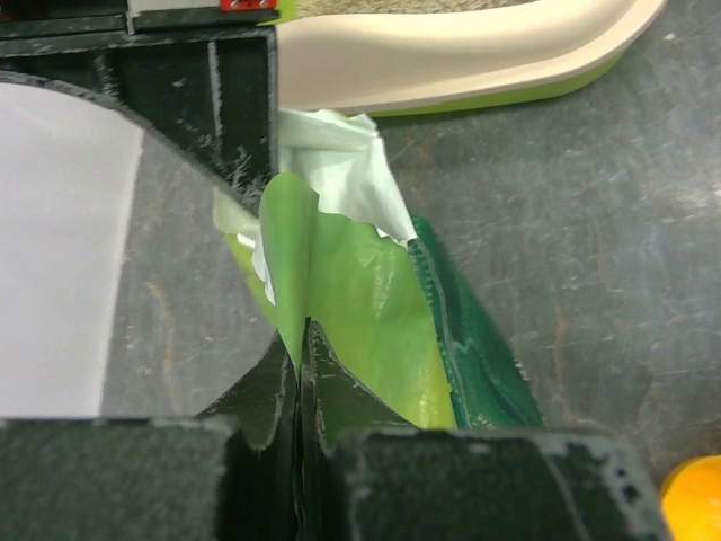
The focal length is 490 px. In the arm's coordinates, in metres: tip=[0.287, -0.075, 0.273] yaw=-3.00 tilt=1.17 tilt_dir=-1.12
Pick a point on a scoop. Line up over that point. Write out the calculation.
Scoop: at (719, 489)
Going straight down, the gripper lands at: (450, 344)
Offset right in the image ≈ 0.107 m
Offset up in the image ≈ -0.077 m
Image right, in the arm's axes = (cos(yaw), sin(yaw)) = (cos(-3.00), sin(-3.00)) = (-0.990, -0.141)
Image up, in the arm's axes = (-sin(yaw), cos(yaw)) = (0.141, -0.990)
Move = offset right × image right + offset up × image up = 0.107 × (-0.990, -0.141) + (-0.077) × (0.141, -0.990) = (-0.117, 0.061) m
Goal = tip + move = (0.287, -0.075) + (-0.117, 0.061) = (0.170, -0.014) m
Distance to move = √((-0.117)² + 0.061²) = 0.132 m
Already lined up (within 0.02 m)? 0.132 ≥ 0.02, so no
